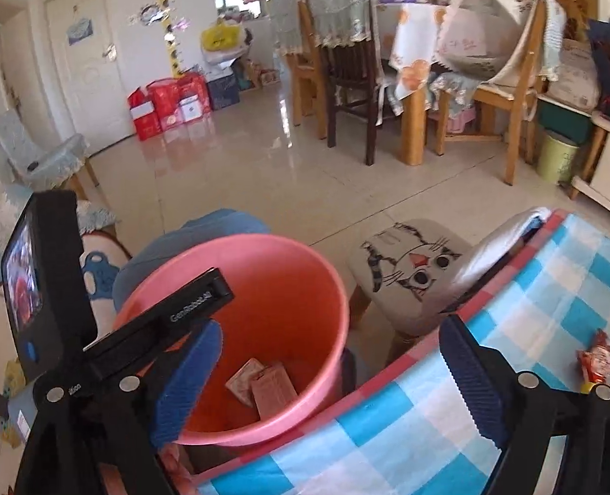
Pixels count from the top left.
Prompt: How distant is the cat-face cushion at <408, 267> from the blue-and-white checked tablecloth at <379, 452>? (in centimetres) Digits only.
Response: 42.3

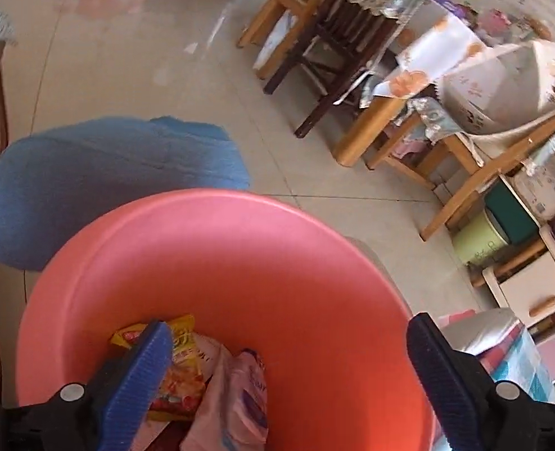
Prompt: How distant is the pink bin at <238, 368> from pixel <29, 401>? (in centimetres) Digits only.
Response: 20.6

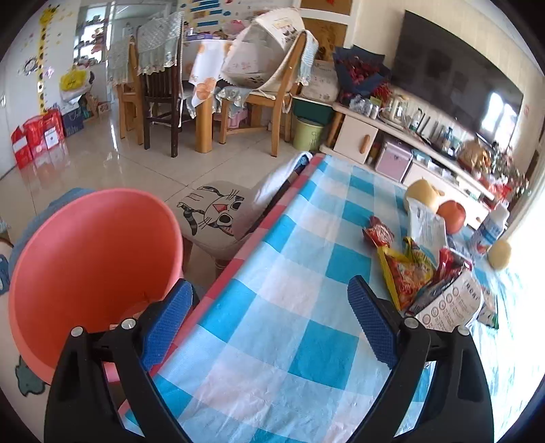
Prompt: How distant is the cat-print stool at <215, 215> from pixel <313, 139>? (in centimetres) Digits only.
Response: 122.1

